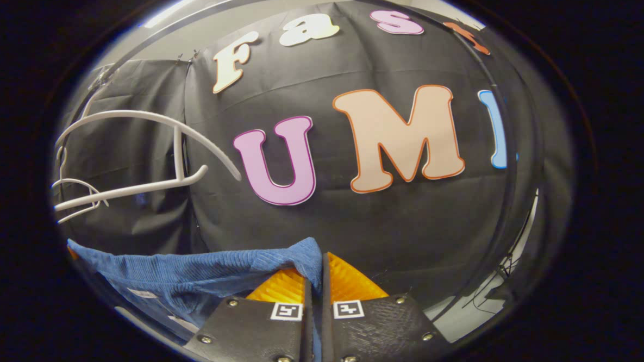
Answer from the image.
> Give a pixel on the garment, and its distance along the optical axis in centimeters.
(194, 266), 9 centimetres
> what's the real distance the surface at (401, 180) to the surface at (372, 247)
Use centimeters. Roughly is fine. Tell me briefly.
Between the surface at (401, 180) and the surface at (372, 247), the distance is 26 centimetres.
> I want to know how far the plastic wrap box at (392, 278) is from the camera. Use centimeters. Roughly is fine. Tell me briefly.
I don't see any plastic wrap box in this image.
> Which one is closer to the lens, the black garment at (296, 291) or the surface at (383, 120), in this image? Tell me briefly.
The camera can't see the black garment from here.
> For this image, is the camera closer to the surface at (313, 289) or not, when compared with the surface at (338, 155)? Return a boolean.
true
